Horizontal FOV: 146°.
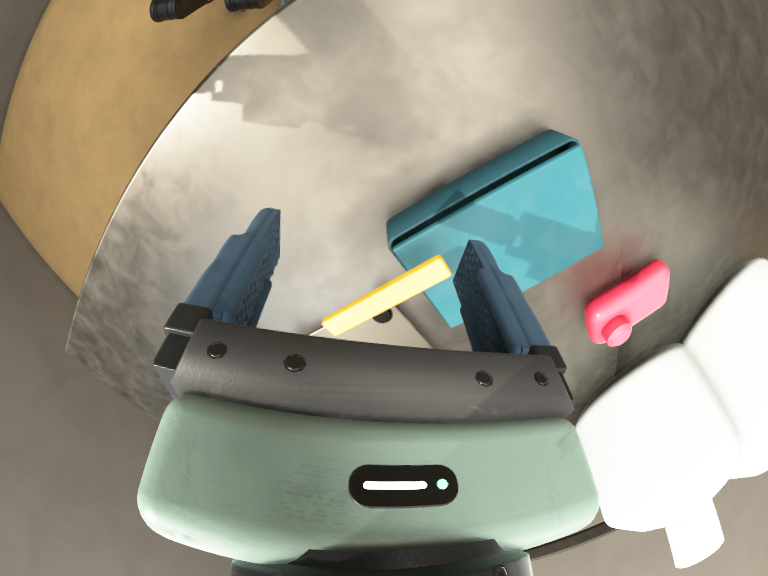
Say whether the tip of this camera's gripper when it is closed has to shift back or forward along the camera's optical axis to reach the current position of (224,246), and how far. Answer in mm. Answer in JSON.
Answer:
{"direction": "back", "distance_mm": 49}

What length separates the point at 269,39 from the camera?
0.199 metres

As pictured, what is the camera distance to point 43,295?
1057 mm

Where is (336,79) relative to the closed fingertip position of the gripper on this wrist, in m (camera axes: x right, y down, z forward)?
(-0.039, -0.173, 0.080)

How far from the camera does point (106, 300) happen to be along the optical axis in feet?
1.244

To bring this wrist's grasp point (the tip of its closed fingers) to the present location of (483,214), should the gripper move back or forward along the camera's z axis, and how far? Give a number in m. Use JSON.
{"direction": "forward", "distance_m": 0.106}

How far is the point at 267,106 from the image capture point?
0.242 metres

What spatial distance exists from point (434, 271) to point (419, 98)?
16.6cm

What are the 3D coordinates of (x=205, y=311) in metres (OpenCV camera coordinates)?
(-0.051, 0.007, 0.075)

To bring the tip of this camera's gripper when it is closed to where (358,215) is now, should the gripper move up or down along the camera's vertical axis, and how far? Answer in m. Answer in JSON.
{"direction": "up", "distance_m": 0.058}

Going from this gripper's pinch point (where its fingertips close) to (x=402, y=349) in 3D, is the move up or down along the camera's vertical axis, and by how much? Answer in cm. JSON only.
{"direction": "down", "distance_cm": 3.5}

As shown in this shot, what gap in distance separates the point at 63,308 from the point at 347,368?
2.409 m

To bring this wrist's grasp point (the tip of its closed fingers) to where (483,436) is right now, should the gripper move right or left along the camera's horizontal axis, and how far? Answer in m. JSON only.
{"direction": "right", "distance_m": 0.026}

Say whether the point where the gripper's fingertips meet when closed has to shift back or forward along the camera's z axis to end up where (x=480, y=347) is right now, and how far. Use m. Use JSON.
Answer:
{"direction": "back", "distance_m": 0.031}

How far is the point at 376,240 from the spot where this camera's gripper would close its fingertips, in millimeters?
194

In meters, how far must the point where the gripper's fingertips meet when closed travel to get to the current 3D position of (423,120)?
0.183

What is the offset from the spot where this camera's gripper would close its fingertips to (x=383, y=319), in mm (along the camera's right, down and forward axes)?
(5, 61, 224)

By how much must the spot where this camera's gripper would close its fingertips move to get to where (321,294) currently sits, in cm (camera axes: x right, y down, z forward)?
(-7.6, 3.0, 23.6)

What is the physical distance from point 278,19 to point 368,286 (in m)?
0.323

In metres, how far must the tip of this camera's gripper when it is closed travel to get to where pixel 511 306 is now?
0.075
